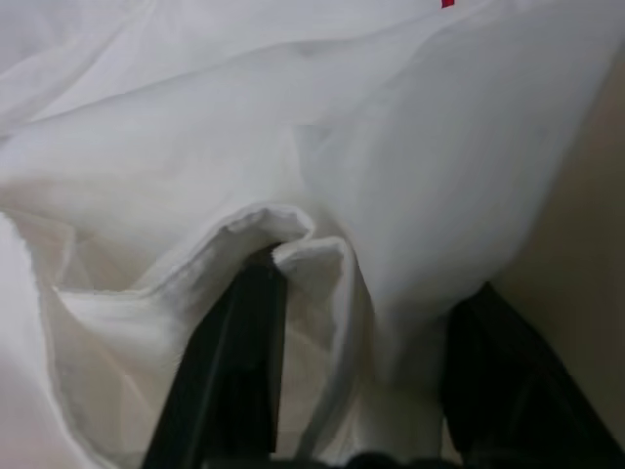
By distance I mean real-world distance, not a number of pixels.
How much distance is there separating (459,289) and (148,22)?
0.178 m

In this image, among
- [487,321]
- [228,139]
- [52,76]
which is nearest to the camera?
[487,321]

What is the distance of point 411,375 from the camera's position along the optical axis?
7.1 centimetres

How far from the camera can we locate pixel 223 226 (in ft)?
0.249

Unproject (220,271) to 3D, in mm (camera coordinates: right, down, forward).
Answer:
(-18, 7, 77)

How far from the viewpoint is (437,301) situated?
6.7 centimetres

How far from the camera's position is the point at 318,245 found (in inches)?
2.78

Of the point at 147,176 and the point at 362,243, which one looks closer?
the point at 362,243

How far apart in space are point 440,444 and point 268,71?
96mm

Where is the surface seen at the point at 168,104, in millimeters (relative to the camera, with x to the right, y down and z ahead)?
(-38, -36, 104)

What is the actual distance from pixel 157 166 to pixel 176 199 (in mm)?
10

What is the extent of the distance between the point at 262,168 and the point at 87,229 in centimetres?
5.6

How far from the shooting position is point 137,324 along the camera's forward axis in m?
0.079

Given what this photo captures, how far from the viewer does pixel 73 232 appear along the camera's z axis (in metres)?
0.109

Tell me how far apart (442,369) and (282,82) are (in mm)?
78

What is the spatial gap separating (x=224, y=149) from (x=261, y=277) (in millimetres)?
46

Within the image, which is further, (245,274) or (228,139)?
(228,139)

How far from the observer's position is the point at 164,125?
0.103m

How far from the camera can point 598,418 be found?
6.2 cm

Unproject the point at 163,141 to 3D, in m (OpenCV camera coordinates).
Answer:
(-0.039, -0.026, 0.103)

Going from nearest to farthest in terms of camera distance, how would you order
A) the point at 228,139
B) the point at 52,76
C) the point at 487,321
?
the point at 487,321, the point at 228,139, the point at 52,76

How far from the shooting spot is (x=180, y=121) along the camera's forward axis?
0.336 ft

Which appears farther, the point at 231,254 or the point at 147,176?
the point at 147,176
